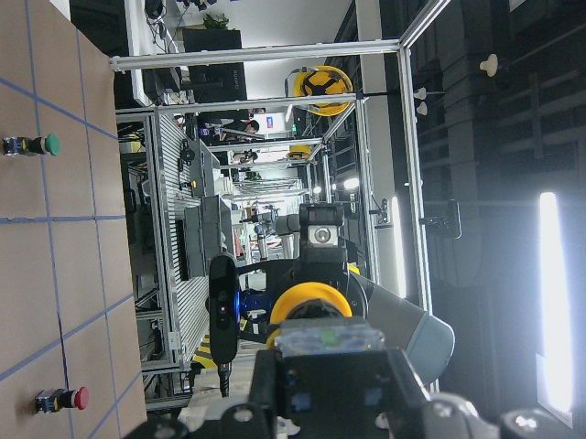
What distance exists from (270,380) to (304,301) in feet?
0.218

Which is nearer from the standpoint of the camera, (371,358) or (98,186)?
(371,358)

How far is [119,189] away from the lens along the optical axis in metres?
1.279

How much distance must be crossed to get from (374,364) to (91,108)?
1167mm

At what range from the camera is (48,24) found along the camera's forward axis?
89.7 centimetres

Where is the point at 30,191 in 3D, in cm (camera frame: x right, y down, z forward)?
(-49.2, -5.0, 78.0)

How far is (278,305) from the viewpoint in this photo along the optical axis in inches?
8.12

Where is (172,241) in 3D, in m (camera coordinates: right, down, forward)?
(-0.522, 0.097, 1.778)

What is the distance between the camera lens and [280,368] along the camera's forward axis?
0.134 m

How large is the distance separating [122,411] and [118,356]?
0.148 meters

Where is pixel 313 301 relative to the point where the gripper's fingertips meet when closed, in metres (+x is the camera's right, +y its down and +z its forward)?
(-0.004, -0.021, 0.032)

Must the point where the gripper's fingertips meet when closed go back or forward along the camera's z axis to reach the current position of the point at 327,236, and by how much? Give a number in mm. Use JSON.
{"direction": "forward", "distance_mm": 75}

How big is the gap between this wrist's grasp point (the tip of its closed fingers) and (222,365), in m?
0.239

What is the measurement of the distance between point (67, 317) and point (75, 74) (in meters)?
0.574

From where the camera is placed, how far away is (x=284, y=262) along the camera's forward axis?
0.354m

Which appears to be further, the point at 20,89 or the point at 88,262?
the point at 88,262

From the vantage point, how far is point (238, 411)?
0.112 metres

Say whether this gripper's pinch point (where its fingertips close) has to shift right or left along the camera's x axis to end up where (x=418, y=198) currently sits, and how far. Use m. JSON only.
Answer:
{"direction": "right", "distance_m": 0.364}

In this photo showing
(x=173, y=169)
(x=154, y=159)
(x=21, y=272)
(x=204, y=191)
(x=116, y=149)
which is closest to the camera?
(x=21, y=272)

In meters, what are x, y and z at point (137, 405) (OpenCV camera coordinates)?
(-0.485, 0.571, 1.289)

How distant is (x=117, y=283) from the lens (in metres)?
1.196

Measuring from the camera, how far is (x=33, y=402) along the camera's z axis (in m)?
0.733

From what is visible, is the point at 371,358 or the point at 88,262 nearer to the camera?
the point at 371,358

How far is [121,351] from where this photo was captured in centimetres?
118.3

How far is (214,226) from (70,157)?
3.212 ft

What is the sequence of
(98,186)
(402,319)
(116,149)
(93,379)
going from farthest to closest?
(116,149) → (98,186) → (93,379) → (402,319)

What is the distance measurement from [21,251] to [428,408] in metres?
0.812
